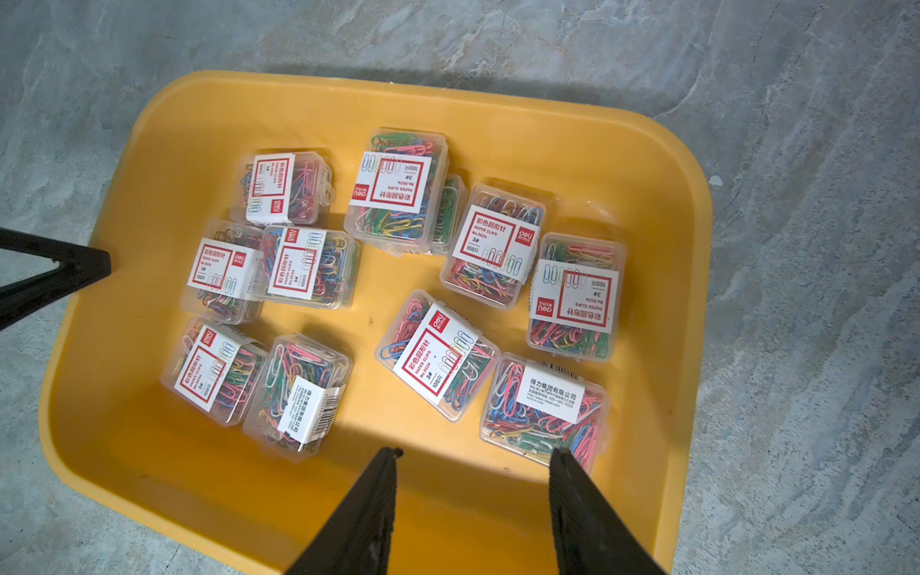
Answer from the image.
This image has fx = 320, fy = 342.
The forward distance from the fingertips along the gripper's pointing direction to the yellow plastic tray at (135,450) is 0.085 metres.
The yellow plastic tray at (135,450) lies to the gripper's left.
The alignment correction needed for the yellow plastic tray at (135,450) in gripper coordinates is 0.227 metres left and 0.104 metres down.
